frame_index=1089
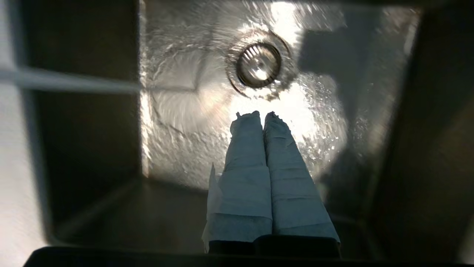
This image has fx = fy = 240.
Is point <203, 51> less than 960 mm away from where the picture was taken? Yes.
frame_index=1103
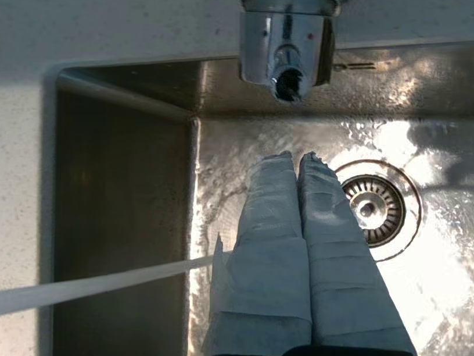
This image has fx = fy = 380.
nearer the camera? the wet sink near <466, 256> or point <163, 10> Point <163, 10>.
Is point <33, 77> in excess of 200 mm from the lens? Yes.
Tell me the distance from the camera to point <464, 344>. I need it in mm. 390 mm.
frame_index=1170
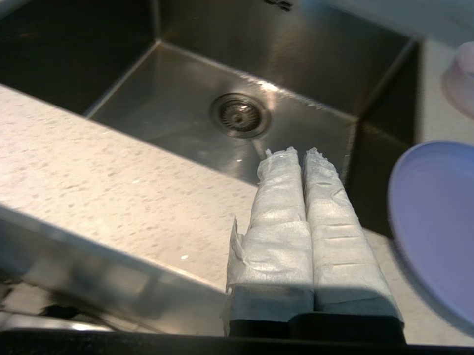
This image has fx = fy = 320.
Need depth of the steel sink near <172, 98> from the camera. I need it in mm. 675 mm.
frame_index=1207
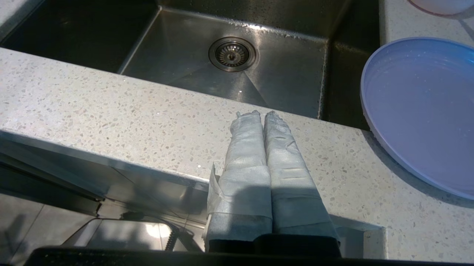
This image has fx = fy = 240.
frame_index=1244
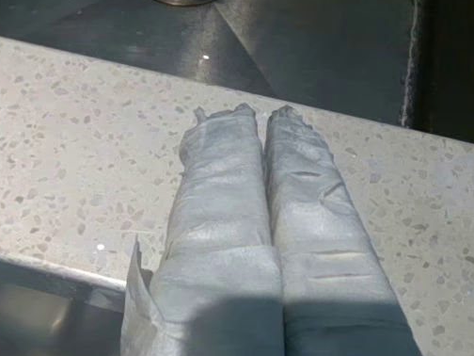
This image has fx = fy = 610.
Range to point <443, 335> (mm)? 226 mm.
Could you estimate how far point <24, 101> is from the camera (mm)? 262 mm.
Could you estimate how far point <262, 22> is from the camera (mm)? 595 mm.
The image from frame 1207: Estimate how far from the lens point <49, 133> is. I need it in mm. 249 mm.
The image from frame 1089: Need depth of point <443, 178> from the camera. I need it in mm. 278 mm.
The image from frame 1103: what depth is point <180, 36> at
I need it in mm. 279 mm.
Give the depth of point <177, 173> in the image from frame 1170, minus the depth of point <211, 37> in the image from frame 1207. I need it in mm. -364 mm.
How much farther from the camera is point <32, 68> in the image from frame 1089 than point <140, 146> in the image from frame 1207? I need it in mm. 44 mm.
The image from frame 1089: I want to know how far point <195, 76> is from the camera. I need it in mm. 466 mm.
